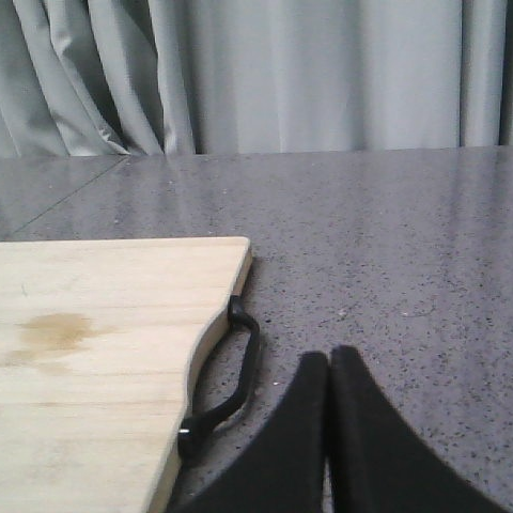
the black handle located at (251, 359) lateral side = left
